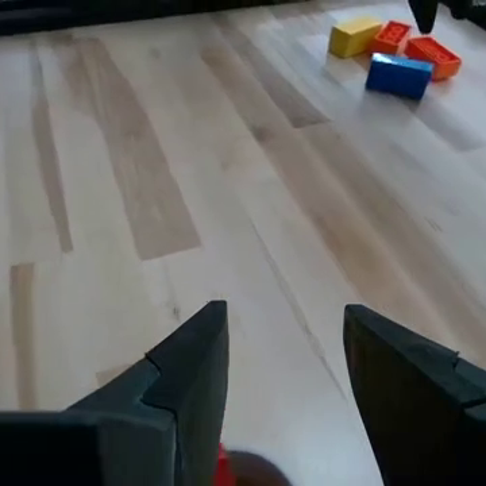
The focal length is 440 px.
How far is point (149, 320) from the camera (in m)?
0.28
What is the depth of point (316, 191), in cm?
37.2
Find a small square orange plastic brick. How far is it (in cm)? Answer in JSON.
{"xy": [424, 49], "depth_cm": 51.0}
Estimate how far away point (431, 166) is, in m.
0.40
